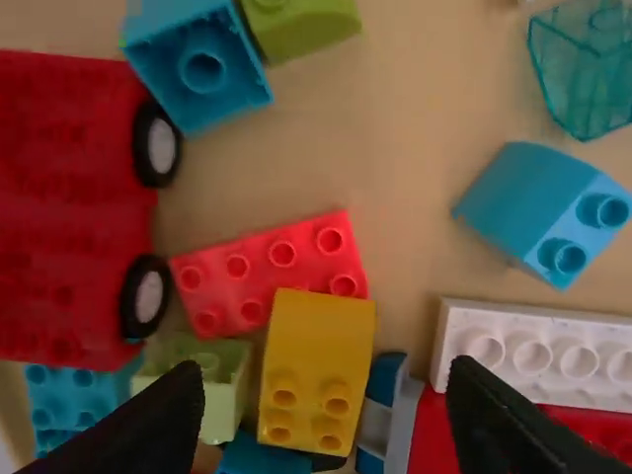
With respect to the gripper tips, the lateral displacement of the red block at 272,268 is 0.7 inches left.
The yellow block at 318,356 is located 0.8 inches from the end effector's fingertips.
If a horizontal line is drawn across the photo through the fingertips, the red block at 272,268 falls above it.
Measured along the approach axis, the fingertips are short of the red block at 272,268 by 1.7 inches.
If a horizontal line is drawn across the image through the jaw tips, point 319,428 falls below it.
